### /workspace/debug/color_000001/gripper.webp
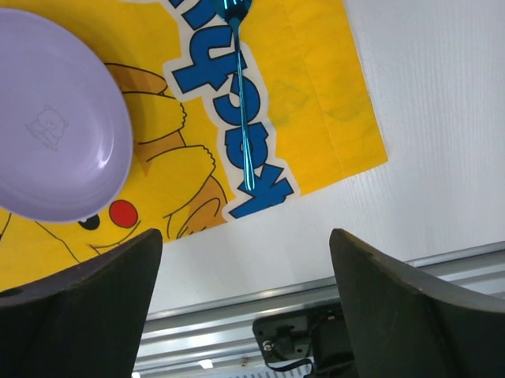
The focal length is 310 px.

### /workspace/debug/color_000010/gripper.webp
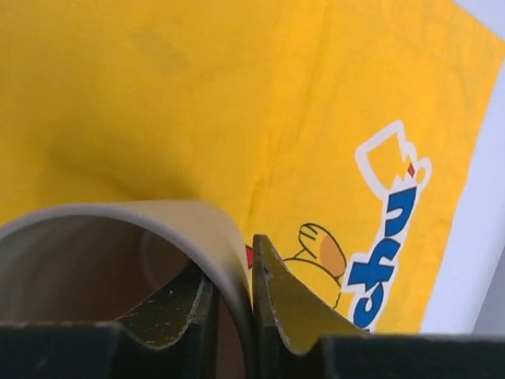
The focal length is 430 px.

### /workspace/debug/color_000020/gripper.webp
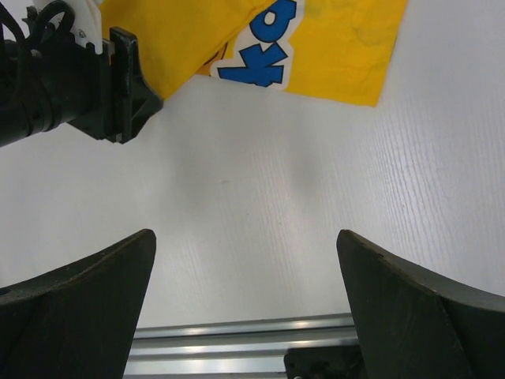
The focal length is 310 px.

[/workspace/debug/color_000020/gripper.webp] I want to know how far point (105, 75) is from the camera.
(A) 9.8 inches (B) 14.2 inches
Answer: A
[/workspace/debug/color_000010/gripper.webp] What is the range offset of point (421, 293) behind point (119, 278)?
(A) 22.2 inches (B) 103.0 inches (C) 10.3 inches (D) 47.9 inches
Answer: C
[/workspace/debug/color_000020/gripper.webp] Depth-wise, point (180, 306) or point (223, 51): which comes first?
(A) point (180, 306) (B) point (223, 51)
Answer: B
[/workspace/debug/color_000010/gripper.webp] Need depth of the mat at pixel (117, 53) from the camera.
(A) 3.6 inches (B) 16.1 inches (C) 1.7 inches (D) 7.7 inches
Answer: D
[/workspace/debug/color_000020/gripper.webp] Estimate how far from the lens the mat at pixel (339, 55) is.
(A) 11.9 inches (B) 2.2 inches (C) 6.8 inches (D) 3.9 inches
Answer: A
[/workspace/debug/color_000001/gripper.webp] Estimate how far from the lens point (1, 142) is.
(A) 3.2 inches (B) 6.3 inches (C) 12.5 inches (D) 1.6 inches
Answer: C
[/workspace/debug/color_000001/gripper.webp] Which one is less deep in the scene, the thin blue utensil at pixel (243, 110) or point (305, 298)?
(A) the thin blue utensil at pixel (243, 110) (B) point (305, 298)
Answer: A
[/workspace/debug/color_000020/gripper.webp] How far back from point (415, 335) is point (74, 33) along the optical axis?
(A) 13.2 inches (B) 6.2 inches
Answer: B
